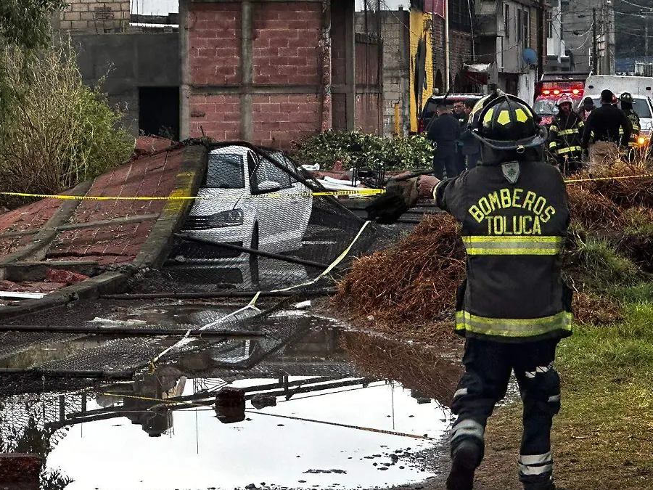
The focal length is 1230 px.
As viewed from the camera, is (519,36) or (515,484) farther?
(519,36)

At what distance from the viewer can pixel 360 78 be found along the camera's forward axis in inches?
1222

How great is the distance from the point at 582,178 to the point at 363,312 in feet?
9.59

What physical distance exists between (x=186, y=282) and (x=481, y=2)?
159 ft

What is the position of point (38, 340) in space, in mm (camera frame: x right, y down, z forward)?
(-2188, 728, 9324)

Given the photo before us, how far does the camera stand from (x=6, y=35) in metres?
16.3

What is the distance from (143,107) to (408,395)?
24.7 meters

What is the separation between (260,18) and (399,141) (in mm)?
4415

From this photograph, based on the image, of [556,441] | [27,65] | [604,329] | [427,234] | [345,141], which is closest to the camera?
[556,441]

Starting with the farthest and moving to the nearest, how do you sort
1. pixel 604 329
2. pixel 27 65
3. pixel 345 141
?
pixel 345 141 → pixel 27 65 → pixel 604 329

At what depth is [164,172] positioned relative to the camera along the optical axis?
52.0 ft

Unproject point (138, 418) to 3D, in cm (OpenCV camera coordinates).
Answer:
(-106, 98, 690)

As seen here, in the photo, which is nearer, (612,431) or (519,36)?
(612,431)

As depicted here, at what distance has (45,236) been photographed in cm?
1409

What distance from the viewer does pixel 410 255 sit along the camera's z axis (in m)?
10.8

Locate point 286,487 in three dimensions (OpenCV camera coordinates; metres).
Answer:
(-0.18, 1.10, 5.55)

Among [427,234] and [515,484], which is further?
[427,234]

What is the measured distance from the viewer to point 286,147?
93.5 feet

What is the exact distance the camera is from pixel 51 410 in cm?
703

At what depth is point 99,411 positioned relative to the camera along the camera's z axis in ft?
23.1

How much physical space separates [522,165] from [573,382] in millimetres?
2958

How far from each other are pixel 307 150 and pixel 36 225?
13.1 meters

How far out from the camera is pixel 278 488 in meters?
5.54
